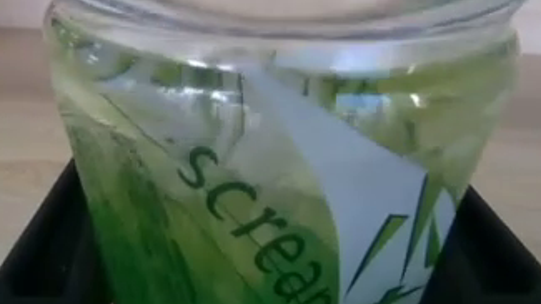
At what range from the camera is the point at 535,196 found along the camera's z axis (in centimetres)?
30.4

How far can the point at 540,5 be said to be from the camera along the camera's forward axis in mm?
434

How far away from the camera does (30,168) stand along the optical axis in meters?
0.292

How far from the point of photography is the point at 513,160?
332mm

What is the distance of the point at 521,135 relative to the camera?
1.166 ft

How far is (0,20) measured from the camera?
457 mm
